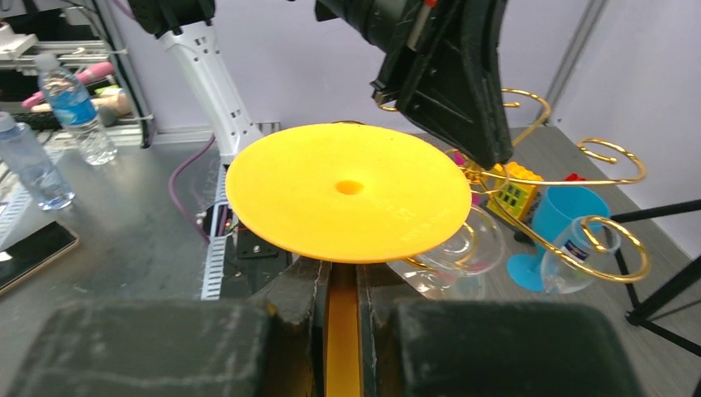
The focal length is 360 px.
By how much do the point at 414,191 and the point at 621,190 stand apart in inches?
34.29

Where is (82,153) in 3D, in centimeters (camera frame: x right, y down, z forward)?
(-56.0, -9.6, 73.3)

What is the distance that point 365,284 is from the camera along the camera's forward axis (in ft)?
0.296

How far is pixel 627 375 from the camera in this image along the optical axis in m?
0.032

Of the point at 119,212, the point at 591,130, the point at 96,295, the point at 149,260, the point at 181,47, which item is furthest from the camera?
the point at 591,130

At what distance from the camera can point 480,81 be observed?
0.238m

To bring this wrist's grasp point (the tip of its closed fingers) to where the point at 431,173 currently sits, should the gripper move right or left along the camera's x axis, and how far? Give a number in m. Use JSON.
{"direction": "right", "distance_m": 0.030}

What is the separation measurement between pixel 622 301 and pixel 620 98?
0.462m

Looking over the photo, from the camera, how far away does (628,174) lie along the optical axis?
0.764m

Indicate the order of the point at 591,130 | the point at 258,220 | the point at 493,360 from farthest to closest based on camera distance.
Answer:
the point at 591,130 > the point at 258,220 > the point at 493,360

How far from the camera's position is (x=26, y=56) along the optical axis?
104.6cm

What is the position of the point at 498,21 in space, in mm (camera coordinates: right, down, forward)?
(97, -118, 236)

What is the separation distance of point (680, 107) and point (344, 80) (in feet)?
2.174

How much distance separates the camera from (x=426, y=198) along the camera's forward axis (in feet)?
0.358

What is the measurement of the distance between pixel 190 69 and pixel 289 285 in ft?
1.579

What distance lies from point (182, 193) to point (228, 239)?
0.538 ft

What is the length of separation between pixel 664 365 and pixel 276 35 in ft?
2.835

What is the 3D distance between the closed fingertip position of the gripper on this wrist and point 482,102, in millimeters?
152

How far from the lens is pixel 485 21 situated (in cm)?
22.9

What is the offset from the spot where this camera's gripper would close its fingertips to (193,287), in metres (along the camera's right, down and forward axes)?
(-0.243, 0.119, 0.403)

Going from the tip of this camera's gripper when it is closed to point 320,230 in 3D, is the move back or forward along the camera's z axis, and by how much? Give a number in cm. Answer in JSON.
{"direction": "back", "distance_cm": 5.5}

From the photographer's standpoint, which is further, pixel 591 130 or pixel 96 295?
pixel 591 130

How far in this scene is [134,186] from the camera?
0.707 m

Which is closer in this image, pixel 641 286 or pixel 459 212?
pixel 459 212

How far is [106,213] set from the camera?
65.2 cm

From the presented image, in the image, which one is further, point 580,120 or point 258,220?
point 580,120

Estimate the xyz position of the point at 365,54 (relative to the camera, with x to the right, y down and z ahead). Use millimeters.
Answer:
(30, -328, 804)
